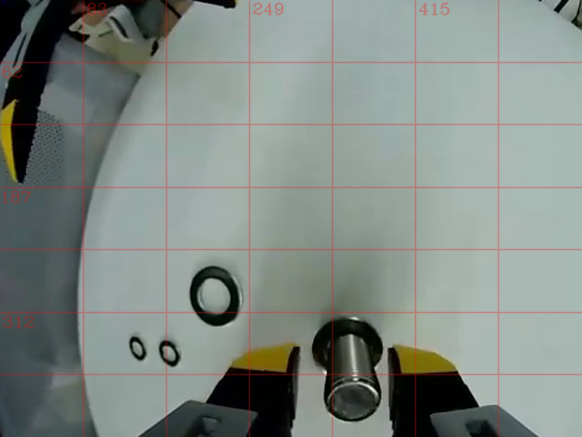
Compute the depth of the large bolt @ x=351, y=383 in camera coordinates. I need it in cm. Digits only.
6.7
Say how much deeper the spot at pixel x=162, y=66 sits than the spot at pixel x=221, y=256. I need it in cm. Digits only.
4.4
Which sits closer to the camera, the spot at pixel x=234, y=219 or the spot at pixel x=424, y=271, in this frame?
spot at pixel x=424, y=271
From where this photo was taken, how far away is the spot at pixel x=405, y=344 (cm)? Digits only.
12.2
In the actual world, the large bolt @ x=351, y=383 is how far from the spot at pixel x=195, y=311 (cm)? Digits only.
11.3
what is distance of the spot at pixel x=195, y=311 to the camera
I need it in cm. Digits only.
14.8
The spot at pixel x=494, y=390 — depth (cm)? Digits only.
10.3
